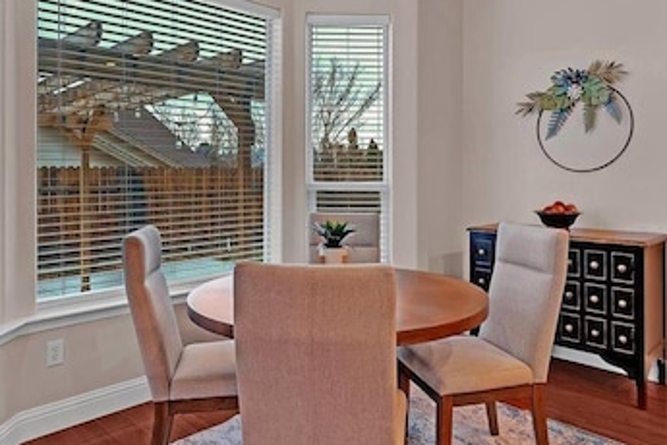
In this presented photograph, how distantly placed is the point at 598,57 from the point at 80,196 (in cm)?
320

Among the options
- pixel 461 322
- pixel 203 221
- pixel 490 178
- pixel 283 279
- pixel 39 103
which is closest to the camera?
pixel 283 279

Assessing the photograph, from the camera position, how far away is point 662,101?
323 cm

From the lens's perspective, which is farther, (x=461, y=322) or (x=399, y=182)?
(x=399, y=182)

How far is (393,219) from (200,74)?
1.60 m

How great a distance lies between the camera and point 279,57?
3.67 metres

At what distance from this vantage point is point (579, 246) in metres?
3.19

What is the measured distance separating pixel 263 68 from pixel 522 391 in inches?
98.9

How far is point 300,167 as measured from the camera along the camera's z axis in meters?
3.84

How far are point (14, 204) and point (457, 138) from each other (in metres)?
2.94

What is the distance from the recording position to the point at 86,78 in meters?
2.84

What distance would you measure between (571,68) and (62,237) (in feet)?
10.6

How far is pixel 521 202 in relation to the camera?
391 cm

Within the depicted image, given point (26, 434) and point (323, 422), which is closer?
point (323, 422)

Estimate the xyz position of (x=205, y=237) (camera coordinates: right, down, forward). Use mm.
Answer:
(-792, 76, 3474)

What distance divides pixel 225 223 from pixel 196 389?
160 centimetres

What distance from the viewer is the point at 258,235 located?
3.77 metres

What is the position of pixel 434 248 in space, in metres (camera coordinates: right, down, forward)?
(0.72, 0.17, 4.00)

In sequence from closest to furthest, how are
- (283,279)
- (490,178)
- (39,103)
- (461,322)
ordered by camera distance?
(283,279) < (461,322) < (39,103) < (490,178)

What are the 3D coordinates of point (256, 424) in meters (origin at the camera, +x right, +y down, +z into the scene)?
(-0.22, 0.57, 1.66)

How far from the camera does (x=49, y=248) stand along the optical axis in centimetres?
280

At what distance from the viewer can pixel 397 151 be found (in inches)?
151
